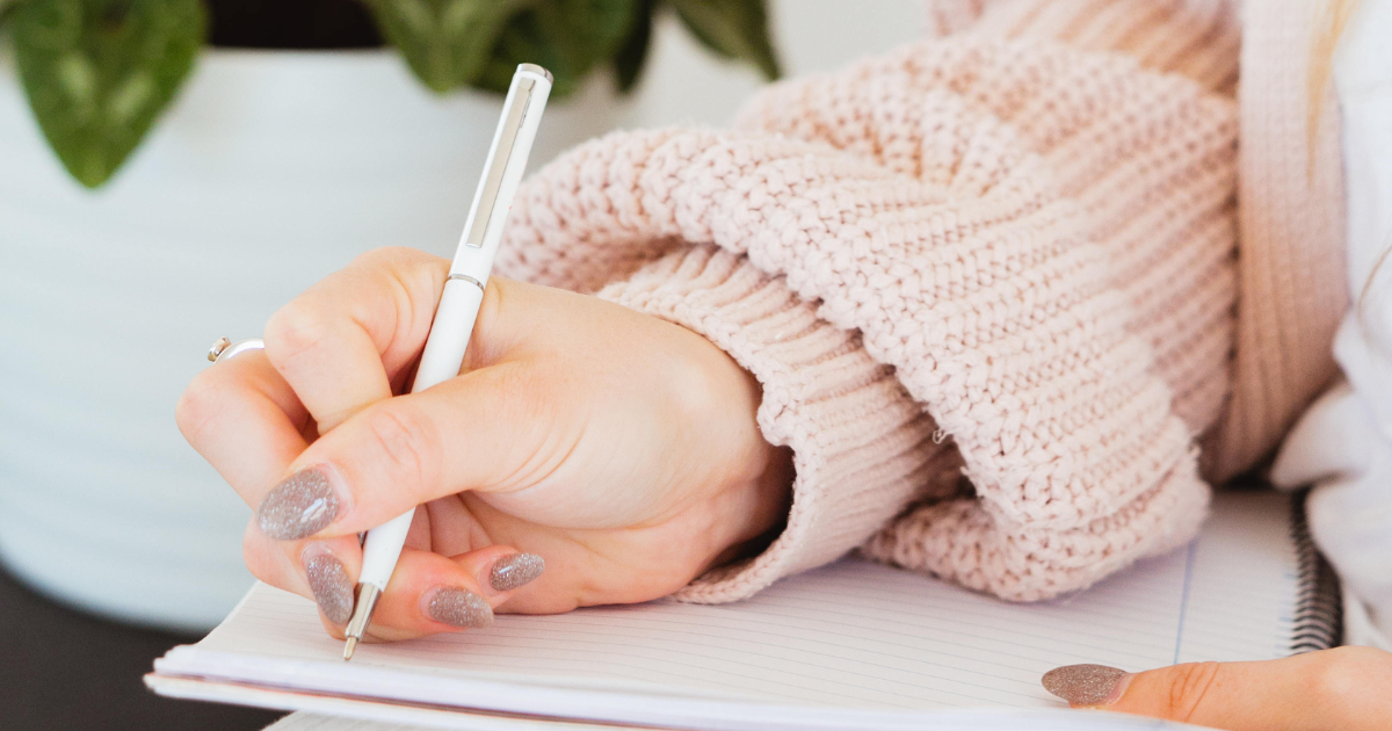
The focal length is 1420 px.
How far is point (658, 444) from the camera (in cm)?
32.1
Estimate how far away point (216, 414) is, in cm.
30.0
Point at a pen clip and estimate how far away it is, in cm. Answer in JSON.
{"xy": [500, 163], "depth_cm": 30.3}
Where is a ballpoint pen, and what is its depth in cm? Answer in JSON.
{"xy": [461, 306], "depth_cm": 30.2}
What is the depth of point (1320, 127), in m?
0.437
